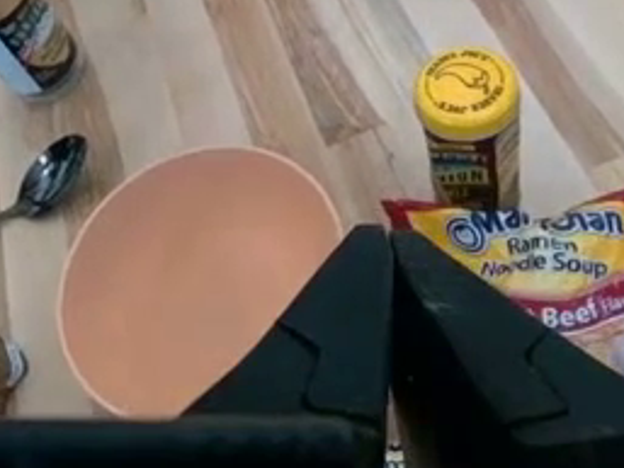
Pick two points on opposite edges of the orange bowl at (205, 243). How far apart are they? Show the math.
Real span ≈ 15.1 cm
Opposite edges: (75, 376), (290, 162)
Span in pixels = √((290 − 75)² + (376 − 162)²) = 303 px
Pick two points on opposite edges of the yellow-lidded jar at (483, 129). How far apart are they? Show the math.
Real span ≈ 4.4 cm
Opposite edges: (426, 129), (518, 129)
Span in pixels = 518 − 426 = 92 px
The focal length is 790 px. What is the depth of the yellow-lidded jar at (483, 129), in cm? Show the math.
Distance = focal length × real span ÷ span in pixels = 790 × 4.4 ÷ 92 = 37.8 cm
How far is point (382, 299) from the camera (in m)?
0.08
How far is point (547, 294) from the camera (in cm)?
36.0
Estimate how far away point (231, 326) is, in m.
0.44
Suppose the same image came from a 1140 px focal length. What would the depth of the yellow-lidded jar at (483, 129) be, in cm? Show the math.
Distance = focal length × real span ÷ span in pixels = 1140 × 4.4 ÷ 92 = 54.5 cm
